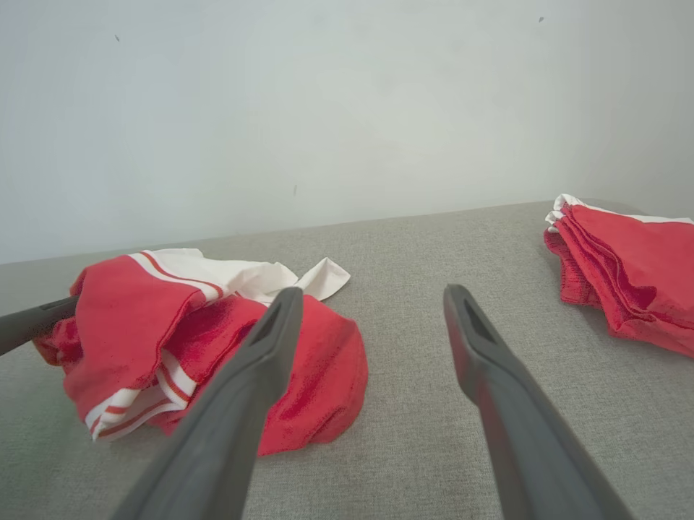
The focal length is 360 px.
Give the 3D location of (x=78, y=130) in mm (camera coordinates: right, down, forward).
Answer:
(-406, -196, 588)

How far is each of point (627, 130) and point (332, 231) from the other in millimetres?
489

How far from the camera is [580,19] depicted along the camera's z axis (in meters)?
0.455

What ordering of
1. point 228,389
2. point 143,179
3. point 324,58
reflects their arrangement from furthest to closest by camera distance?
1. point 143,179
2. point 324,58
3. point 228,389

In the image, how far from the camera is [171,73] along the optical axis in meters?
0.539

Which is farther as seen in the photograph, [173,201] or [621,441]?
[173,201]

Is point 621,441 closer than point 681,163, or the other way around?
point 621,441

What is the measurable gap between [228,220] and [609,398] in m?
0.597

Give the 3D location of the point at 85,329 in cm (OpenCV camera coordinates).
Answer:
(-14.3, 3.9, 20.5)

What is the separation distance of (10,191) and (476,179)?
0.778 m

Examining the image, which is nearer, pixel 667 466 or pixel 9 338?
pixel 667 466

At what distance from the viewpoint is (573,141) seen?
53.0 cm

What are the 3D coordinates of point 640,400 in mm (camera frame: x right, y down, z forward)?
(182, 87, 193)

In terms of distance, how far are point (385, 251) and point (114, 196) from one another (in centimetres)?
50.9

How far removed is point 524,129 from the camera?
0.530 meters

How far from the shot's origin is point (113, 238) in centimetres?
67.3

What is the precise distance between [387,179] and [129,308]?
1.473 ft

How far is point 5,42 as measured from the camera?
21.10 inches

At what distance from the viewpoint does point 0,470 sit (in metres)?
0.230

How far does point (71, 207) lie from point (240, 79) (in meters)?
0.375

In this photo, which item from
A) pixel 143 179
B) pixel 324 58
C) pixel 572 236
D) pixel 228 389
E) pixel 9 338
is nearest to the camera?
pixel 228 389

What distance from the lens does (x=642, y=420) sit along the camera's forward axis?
18.3 cm

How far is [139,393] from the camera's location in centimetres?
20.8
